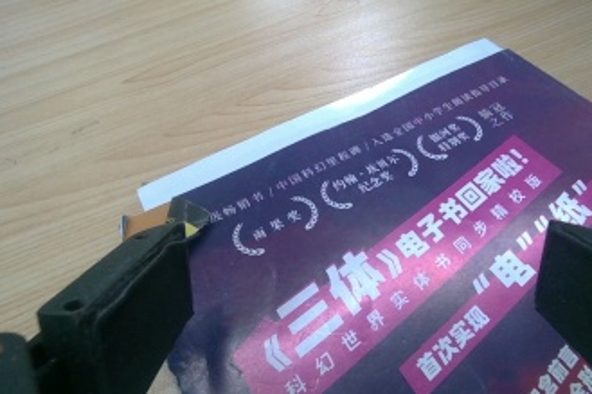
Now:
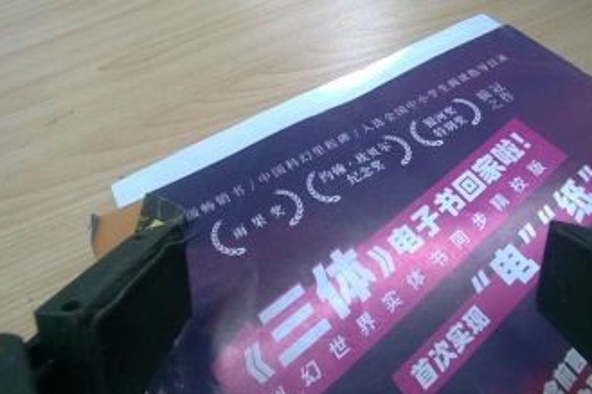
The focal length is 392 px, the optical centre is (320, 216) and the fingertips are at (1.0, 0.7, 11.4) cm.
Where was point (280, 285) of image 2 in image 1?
[297, 284]
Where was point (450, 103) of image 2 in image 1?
[454, 120]
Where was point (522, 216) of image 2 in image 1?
[520, 225]
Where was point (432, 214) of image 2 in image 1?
[437, 222]
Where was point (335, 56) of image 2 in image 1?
[345, 74]
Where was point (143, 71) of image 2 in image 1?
[164, 84]
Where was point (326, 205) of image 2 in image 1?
[339, 212]
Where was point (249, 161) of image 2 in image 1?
[267, 169]
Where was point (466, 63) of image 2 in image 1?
[469, 84]
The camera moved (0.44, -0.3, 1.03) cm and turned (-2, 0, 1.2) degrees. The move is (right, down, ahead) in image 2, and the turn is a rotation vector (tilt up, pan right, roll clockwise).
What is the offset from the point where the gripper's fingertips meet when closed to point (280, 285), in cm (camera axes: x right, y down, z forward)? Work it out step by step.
In image 1: (297, 284)
Lens distortion: small
With the camera's turn undone = (297, 284) rotated by (2, 0, -1.2) degrees = (298, 270)
Parallax in x = 298 − 280 = 18 px
Pixels from centre = 298 − 320 = -22 px
Depth = (focal length × move right − pixels from centre × move ahead) ÷ parallax = (392 × 0.44 − (-22) × 1.03) ÷ 18 = (172.48 − (-22.66)) ÷ 18 = 195.14 ÷ 18 = 10.8 cm
Right of the camera = (x − centre x) × depth ÷ focal length = (280 − 320) × 10.8 ÷ 392 = -1.1 cm
Down from the camera = (y − centre y) × depth ÷ focal length = (285 − 216) × 10.8 ÷ 392 = 1.9 cm
Offset = (right, down, depth) − fingertips = (-1.1, 1.9, 10.8) − (1.0, 0.7, 11.4) = (-2.1, 1.2, -0.6) cm
Is that point where the fingertips would close? maybe
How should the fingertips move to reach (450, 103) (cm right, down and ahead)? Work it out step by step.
In image 1: (454, 120)
Lens distortion: small
With the camera's turn undone = (454, 120) rotated by (2, 0, -1.2) degrees = (453, 103)
Parallax in x = 453 − 450 = 3 px, too small to triangulate
Depth ≈ 14.8 cm
Right of the camera = (x − centre x) × depth ÷ focal length = (450 − 320) × 14.8 ÷ 392 = 4.9 cm
Down from the camera = (y − centre y) × depth ÷ focal length = (103 − 216) × 14.8 ÷ 392 = -4.3 cm
Offset = (right, down, depth) − fingertips = (4.9, -4.3, 14.8) − (1.0, 0.7, 11.4) = (3.9, -5.0, 3.4) cm
Is that point where the fingertips would close? no
